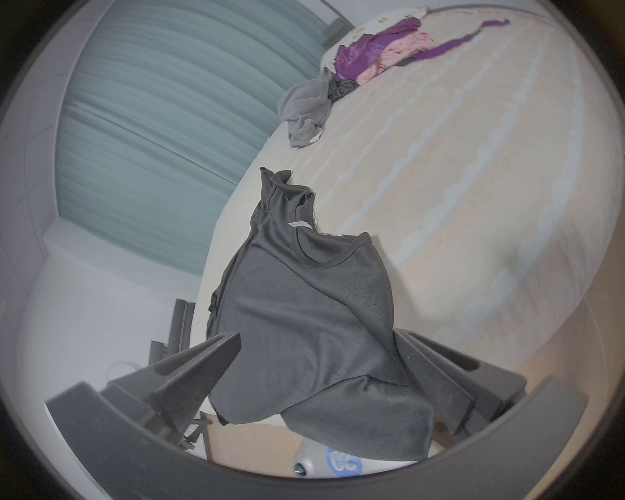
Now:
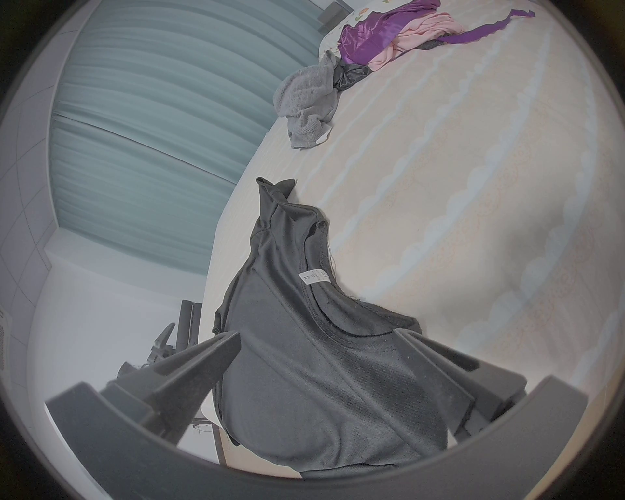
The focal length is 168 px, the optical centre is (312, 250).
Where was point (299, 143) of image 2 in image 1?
[297, 142]
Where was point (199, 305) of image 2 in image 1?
[193, 304]
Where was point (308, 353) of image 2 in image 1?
[294, 291]
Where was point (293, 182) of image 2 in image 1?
[290, 172]
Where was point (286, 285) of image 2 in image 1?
[279, 246]
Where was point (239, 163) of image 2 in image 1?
[239, 164]
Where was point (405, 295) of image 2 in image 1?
[364, 227]
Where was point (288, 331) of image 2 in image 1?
[279, 280]
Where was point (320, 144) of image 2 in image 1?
[313, 143]
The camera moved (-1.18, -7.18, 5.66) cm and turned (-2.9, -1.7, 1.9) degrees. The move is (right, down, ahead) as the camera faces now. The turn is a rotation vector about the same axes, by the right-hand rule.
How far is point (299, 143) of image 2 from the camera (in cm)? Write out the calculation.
In image 1: (297, 142)
Lens distortion: too large to triangulate
Estimated depth ≈ 32.2 cm
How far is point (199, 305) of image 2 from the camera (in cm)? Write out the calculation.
In image 1: (193, 304)
Lens distortion: too large to triangulate
Estimated depth ≈ 205.3 cm
